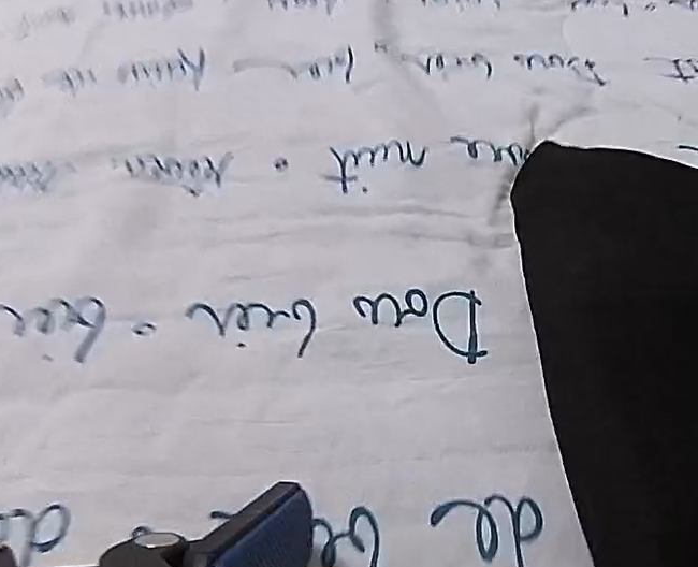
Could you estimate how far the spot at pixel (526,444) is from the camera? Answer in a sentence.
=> The range from the camera to the spot at pixel (526,444) is 180 mm.
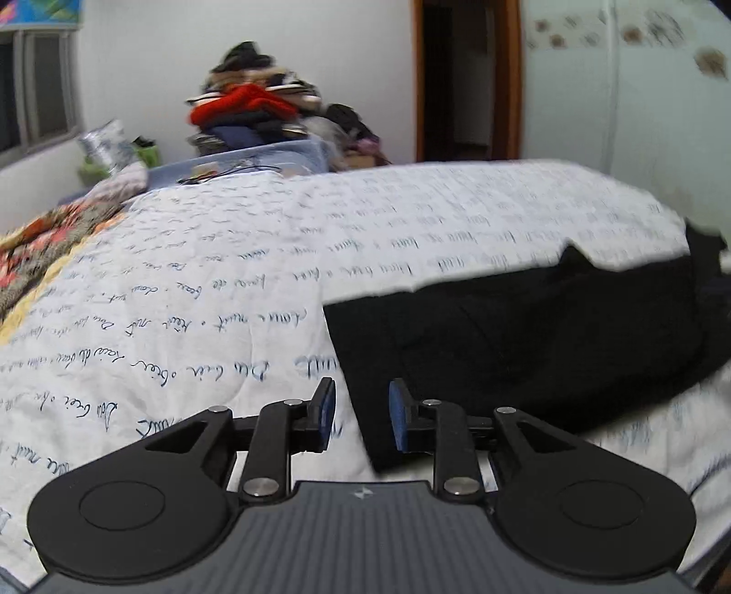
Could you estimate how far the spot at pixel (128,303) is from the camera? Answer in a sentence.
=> The range from the camera to the spot at pixel (128,303) is 356 mm.
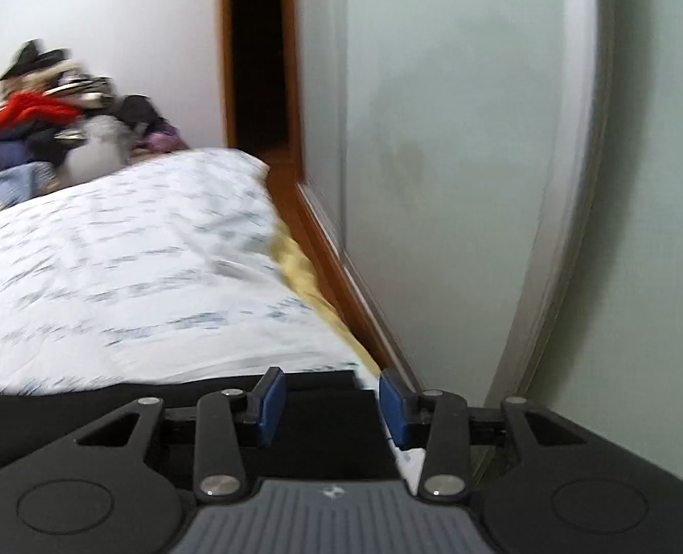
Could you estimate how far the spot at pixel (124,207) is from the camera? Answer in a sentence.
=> The range from the camera to the spot at pixel (124,207) is 507 mm.
